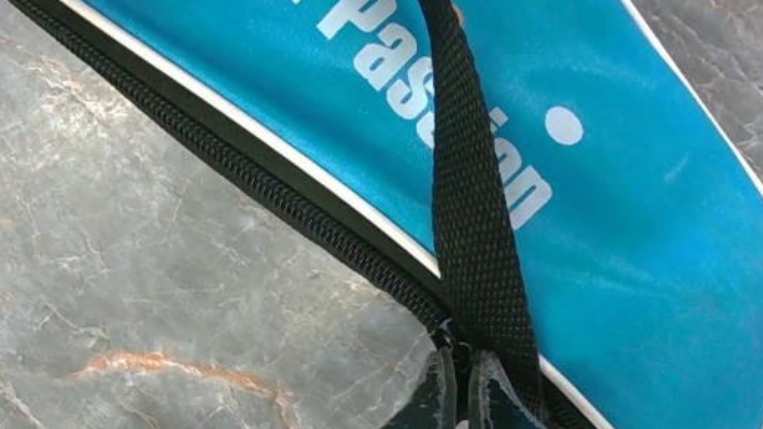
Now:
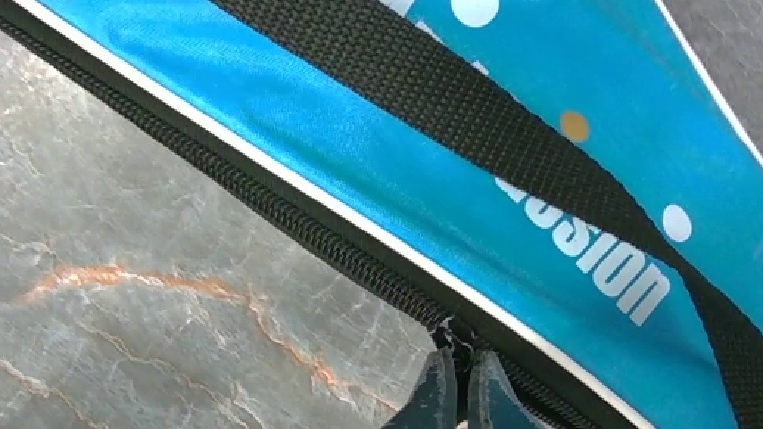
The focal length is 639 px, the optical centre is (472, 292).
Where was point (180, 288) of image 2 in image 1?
[215, 378]
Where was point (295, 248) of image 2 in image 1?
[323, 352]
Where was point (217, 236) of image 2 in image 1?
[255, 336]
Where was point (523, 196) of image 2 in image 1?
hidden
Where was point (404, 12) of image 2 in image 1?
hidden
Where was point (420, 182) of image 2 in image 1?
hidden
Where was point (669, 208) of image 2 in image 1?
hidden
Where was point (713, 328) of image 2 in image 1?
out of view
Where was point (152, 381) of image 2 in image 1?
out of view
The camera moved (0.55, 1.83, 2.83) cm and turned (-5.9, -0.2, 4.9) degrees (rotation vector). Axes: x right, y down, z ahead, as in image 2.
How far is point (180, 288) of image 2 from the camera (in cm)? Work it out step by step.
In image 1: (215, 378)
Lens distortion: small
With the camera's turn undone = (215, 378) rotated by (5.9, 0.2, -4.9) degrees = (226, 333)
Disparity in x = 226 - 180 = 46 px
Pixels from centre = 226 - 472 = -246 px
Depth = (focal length * move right - pixels from centre * move ahead) / disparity = (639 * 0.55 - (-246) * 2.83) / 46 = (351.45 - (-696.18)) / 46 = 1047.63 / 46 = 22.8 cm
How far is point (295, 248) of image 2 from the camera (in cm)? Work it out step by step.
In image 1: (323, 352)
Lens distortion: small
With the camera's turn undone = (323, 352) rotated by (5.9, 0.2, -4.9) degrees = (329, 298)
Disparity in y = 298 - 248 = 50 px
Pixels from centre = 298 - 292 = 6 px
Depth = (focal length * move down - pixels from centre * move ahead) / disparity = (639 * 1.83 - 6 * 2.83) / 50 = (1169.37 - 16.98) / 50 = 1152.39 / 50 = 23.0 cm
